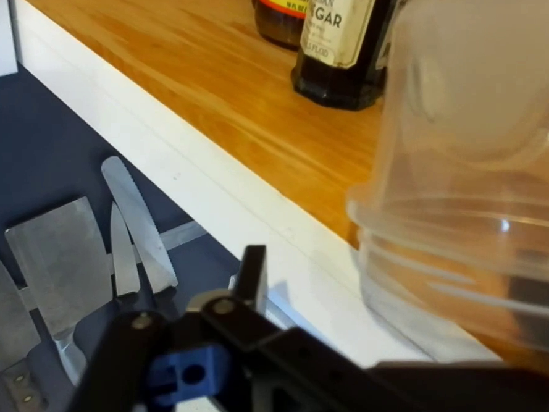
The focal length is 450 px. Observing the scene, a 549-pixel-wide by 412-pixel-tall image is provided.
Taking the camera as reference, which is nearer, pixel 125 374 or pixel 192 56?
pixel 125 374

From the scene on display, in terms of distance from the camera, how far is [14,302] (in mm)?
465

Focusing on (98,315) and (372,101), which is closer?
(372,101)

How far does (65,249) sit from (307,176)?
0.362 meters

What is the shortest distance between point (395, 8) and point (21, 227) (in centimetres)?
36.8

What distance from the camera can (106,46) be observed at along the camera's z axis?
26.9cm

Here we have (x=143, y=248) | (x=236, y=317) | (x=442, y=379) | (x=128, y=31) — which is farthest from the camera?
(x=143, y=248)

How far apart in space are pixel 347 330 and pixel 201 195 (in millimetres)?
97

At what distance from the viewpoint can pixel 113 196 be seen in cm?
48.2

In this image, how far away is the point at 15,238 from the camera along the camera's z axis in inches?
16.77

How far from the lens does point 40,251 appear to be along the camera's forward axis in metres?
0.454

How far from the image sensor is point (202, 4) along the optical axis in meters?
0.381

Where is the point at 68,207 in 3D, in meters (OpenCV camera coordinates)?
(-0.198, 0.001, 0.451)

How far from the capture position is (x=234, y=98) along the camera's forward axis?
0.247 m

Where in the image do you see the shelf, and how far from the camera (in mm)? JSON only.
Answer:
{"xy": [224, 89], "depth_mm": 253}

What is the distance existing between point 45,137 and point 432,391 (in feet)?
1.295

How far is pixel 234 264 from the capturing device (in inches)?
30.11

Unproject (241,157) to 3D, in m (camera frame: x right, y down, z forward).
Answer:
(-0.014, -0.021, 0.201)
